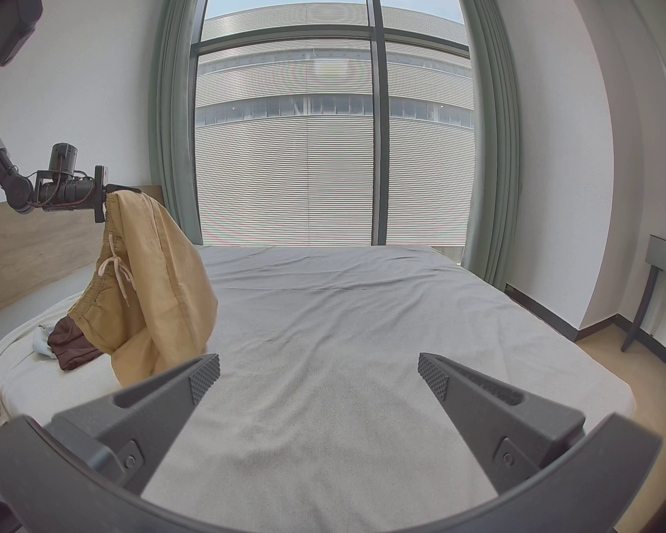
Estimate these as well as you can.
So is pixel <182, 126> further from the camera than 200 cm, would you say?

Nope

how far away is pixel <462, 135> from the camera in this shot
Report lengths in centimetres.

Roughly 130.3 cm.

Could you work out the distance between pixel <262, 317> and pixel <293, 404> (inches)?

Around 12.9 in.

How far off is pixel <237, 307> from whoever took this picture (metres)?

Around 0.688 m.

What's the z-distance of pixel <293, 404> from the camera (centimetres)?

The camera is 37.0 cm from pixel <293, 404>.

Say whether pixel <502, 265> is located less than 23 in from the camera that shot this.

Nope

